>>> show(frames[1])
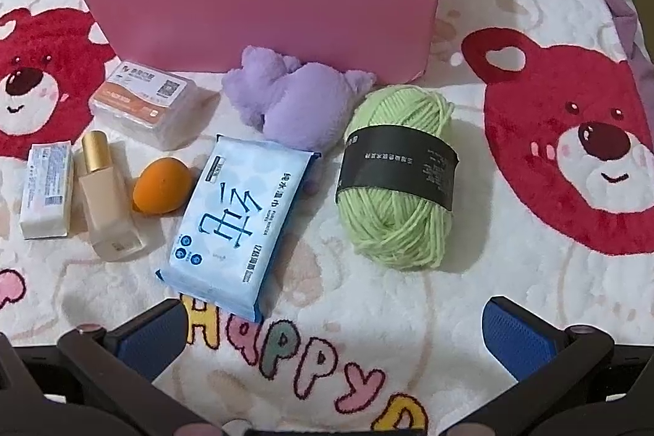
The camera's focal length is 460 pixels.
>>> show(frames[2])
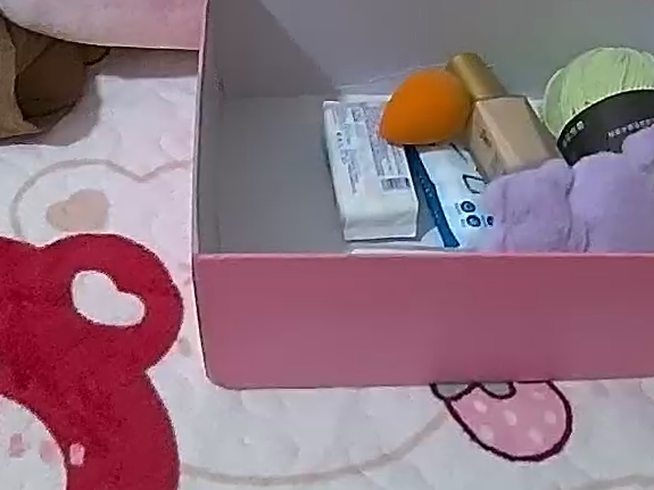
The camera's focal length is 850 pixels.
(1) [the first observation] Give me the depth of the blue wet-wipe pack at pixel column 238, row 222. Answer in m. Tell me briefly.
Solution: Close to 0.312 m.
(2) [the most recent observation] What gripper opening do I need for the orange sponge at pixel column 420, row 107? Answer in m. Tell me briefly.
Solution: That'd be about 0.047 m.
